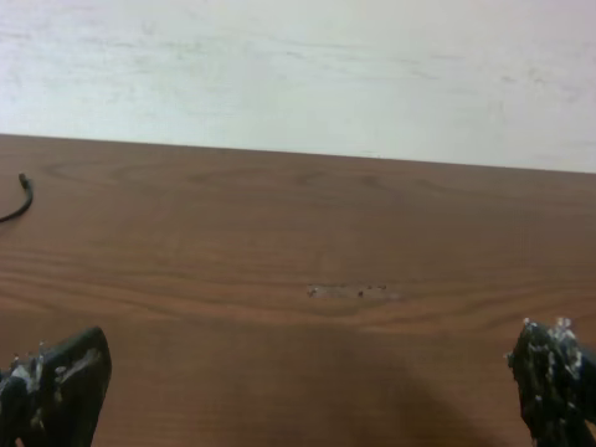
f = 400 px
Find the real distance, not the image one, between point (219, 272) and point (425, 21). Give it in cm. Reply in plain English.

The distance separating point (219, 272) and point (425, 21) is roughly 41.7 centimetres.

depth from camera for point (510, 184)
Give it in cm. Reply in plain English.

In camera coordinates, point (510, 184) has a depth of 56.9 centimetres.

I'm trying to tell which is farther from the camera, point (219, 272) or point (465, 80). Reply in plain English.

Of the pair point (219, 272) and point (465, 80), the one farther out is point (465, 80).

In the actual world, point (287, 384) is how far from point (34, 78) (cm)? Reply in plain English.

Taking depth into account, point (287, 384) and point (34, 78) are 56.3 centimetres apart.

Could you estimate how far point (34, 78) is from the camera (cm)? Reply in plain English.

Point (34, 78) sits 56.8 centimetres from the camera.

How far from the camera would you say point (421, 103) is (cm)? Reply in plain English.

The camera is separated from point (421, 103) by 57.5 centimetres.

